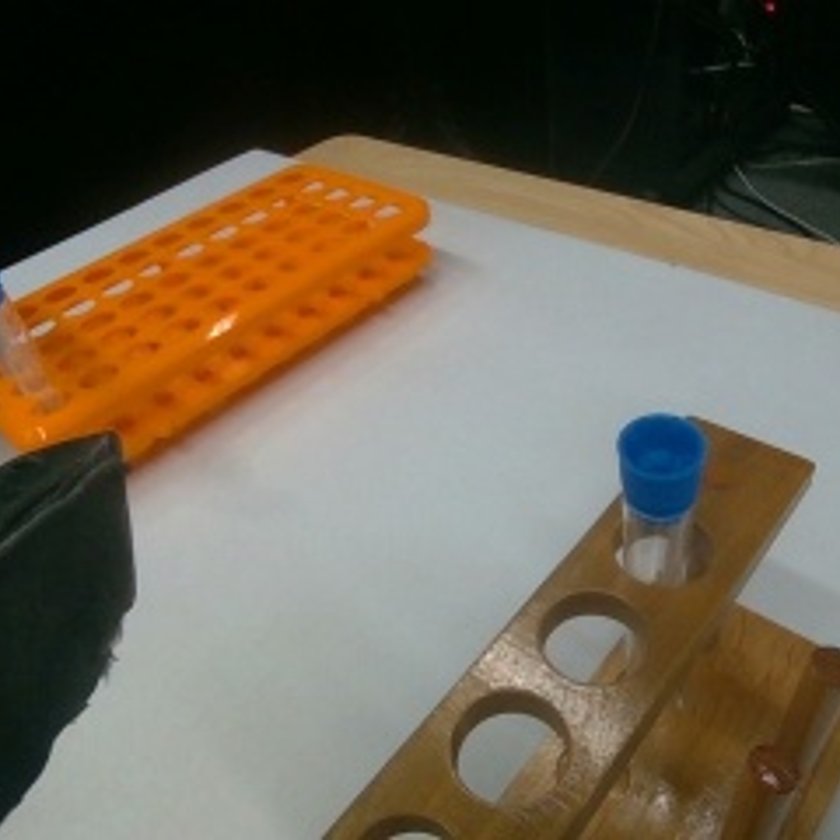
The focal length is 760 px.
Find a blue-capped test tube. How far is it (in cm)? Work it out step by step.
Position in the image: (663, 442)
Edges: (624, 498), (694, 498)
Size in pixels = 694 - 624 = 70 px
True size ≈ 1.3 cm
Distance from the camera = focal length * true size / size in pixels = 760 * 1.3 / 70 = 14.1 cm
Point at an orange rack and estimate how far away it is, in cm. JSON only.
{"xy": [183, 316], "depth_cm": 36.7}
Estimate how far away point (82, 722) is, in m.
0.260
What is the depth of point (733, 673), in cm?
22.3
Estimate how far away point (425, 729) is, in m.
0.151
